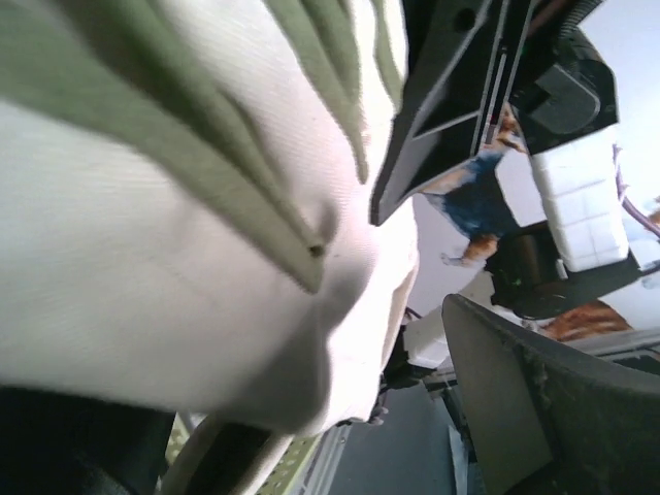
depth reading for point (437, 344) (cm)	57.6
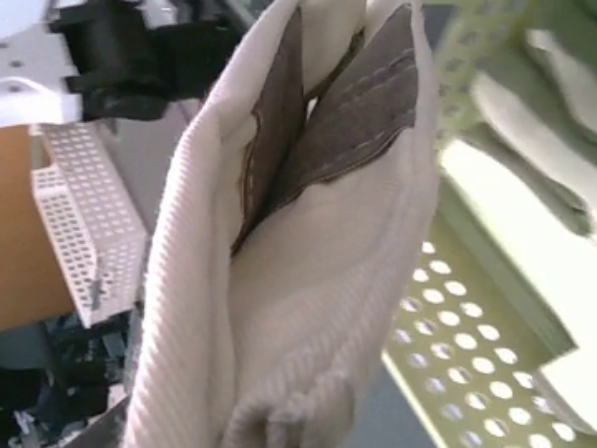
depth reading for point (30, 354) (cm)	267.2
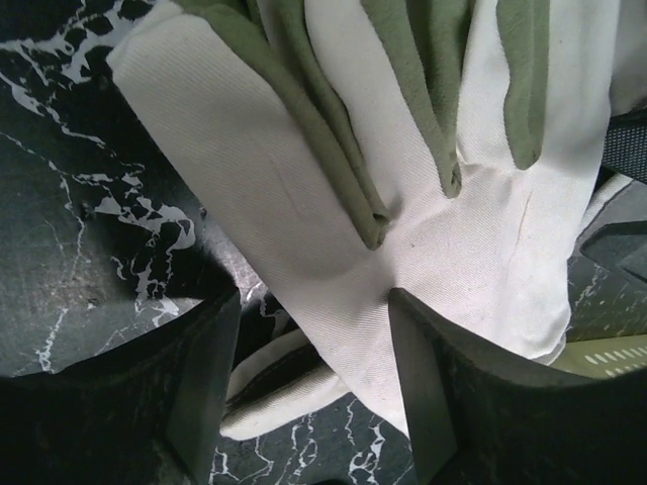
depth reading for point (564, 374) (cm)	6.9
